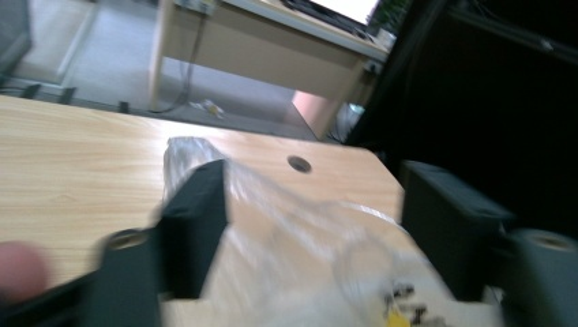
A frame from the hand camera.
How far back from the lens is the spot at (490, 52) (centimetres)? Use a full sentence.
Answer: The estimated depth of the spot at (490, 52) from the camera is 112.2 centimetres.
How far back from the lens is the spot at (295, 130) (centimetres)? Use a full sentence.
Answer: The distance from the camera to the spot at (295, 130) is 218.4 centimetres.
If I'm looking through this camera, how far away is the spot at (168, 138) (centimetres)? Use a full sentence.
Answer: The distance between the lens and the spot at (168, 138) is 46.6 centimetres.
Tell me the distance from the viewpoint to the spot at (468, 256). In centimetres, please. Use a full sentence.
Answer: Relative to the camera, the spot at (468, 256) sits at a depth of 6.9 centimetres.
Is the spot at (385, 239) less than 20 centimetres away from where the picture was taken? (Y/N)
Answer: N
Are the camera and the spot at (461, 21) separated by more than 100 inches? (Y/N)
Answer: N
